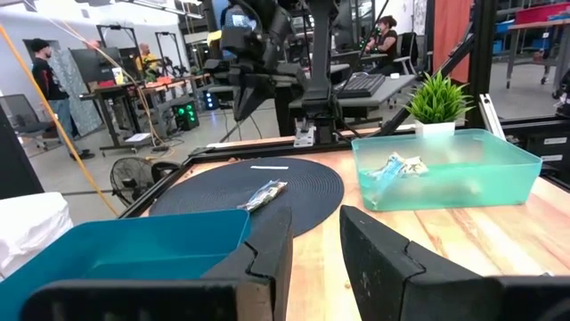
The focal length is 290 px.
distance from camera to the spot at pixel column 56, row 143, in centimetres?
Approximately 450.1 cm.
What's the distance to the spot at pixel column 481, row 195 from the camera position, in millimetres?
Approximately 427 mm.
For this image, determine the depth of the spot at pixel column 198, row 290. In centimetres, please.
Approximately 3.5 cm.
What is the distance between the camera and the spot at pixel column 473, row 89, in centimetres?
Approximately 66.7 cm.
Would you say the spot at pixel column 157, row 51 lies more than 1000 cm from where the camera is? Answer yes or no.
No.
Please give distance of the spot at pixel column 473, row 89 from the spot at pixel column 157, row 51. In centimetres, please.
Approximately 485.6 cm.
